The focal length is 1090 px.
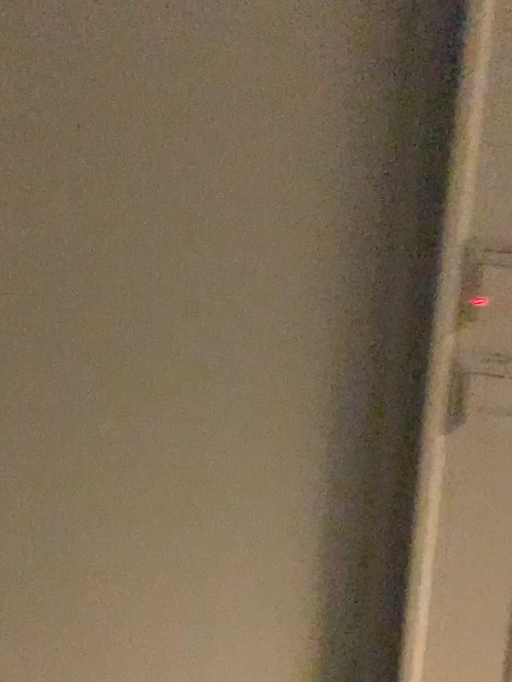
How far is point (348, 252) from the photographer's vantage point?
3.73 ft

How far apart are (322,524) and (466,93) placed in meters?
0.51

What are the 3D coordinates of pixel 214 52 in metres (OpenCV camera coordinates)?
(-0.04, -0.29, 1.11)

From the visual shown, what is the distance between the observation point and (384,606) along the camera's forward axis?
1.20 metres

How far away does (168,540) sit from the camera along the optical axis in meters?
1.30

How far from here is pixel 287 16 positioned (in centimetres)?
108

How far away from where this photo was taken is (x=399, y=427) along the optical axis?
1138mm

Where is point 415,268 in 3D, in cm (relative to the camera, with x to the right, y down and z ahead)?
(16, -7, 109)

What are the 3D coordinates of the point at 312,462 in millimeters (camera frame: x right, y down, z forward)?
(63, 136, 1211)

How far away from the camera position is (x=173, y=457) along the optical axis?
4.14 feet

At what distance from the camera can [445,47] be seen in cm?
102

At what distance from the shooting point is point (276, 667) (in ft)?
4.28

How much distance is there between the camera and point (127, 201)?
1.19 metres
